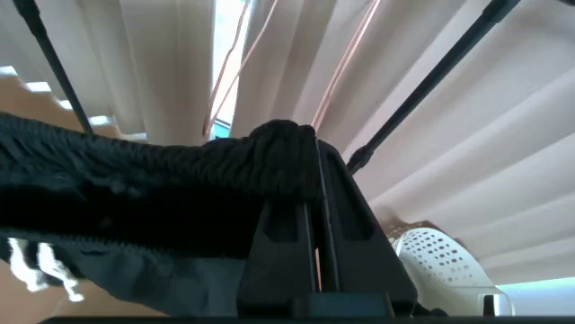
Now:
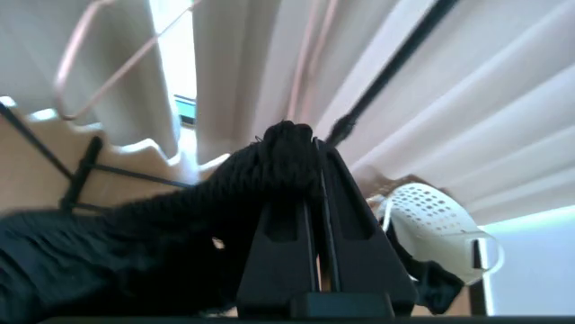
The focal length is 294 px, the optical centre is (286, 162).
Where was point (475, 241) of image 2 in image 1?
[488, 297]
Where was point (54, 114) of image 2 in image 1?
[106, 121]
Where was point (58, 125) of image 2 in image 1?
[108, 130]
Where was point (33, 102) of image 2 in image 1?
[92, 109]
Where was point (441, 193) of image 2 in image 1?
[455, 243]
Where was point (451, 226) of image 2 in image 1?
[463, 278]
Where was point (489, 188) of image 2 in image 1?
[504, 244]
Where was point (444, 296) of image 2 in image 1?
out of view
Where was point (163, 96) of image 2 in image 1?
[206, 116]
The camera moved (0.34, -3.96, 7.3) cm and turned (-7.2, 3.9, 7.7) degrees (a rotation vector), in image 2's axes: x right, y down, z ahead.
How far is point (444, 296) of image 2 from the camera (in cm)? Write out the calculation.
Same point in image 1: out of view, so can't triangulate
Estimated depth ~ 97.7 cm
